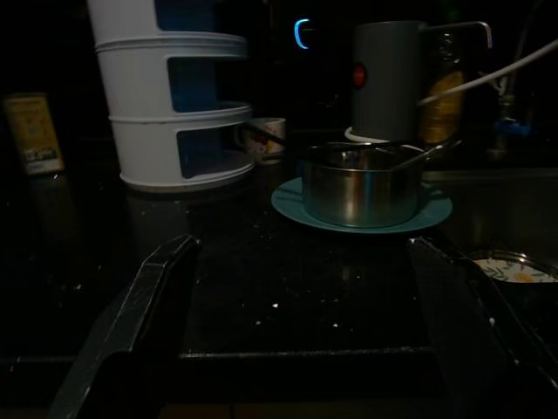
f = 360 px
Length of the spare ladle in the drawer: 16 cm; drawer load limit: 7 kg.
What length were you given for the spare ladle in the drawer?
16 cm
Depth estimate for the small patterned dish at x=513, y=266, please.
Approximately 0.543 m.
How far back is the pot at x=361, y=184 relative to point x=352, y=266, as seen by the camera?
Approximately 0.058 m.
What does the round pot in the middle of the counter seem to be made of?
It seems to be made of shiny metal, probably stainless steel.
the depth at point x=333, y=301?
Approximately 0.270 m.
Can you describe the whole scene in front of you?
I'm looking at a dimly lit, dark, glossy counter with a metal pot sitting on a teal plate. Behind it are a white tiered organizer with open compartments, a patterned mug and a tall grey container, with a small yellow box off to the left. On the right there is a sink area with a floral-patterned dish in it.
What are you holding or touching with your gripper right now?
Nothing, it looks empty.
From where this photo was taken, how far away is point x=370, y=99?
Approximately 0.608 m.
